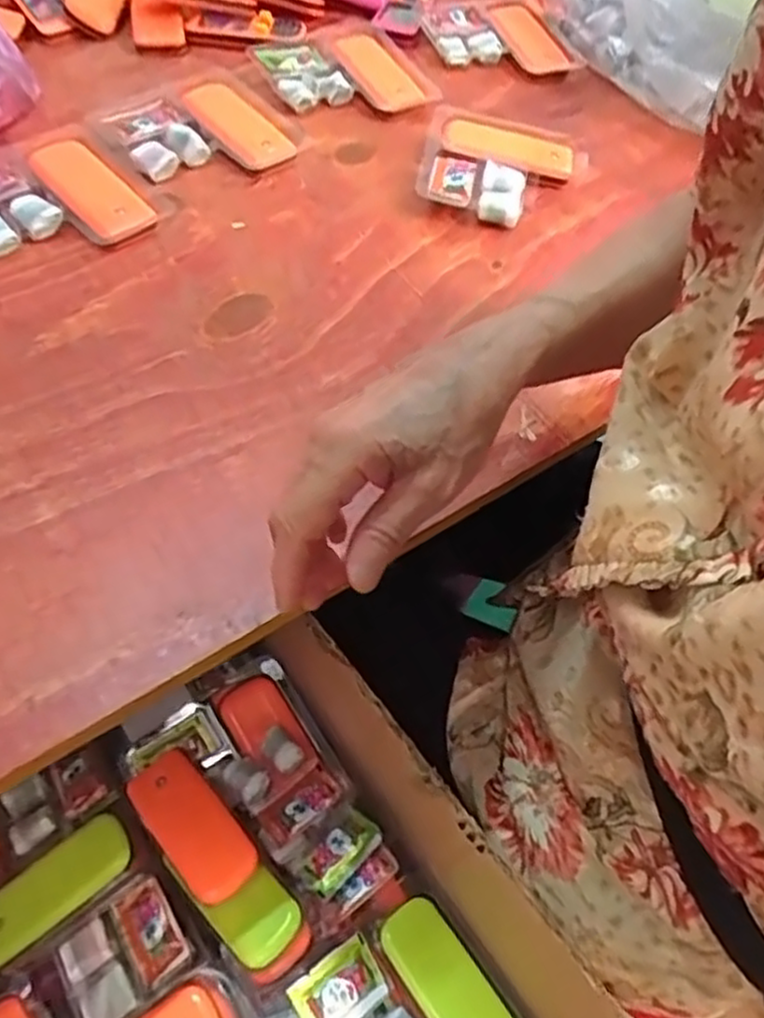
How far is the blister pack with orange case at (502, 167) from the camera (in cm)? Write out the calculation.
Opposite edges: (430, 126), (586, 167)
Actual size ≈ 12.5 cm
Size in the image = √((586 − 430)² + (167 − 126)²) = 161 px
Focal length ≈ 720 px
Distance from the camera = focal length × actual size / size in the image = 720 × 12.5 / 161 = 55.9 cm
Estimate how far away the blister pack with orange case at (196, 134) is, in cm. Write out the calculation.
Opposite edges: (94, 120), (297, 153)
Actual size ≈ 15.9 cm
Size in the image = √((297 − 94)² + (153 − 120)²) = 206 px
Distance from the camera = focal length × actual size / size in the image = 720 × 15.9 / 206 = 55.6 cm
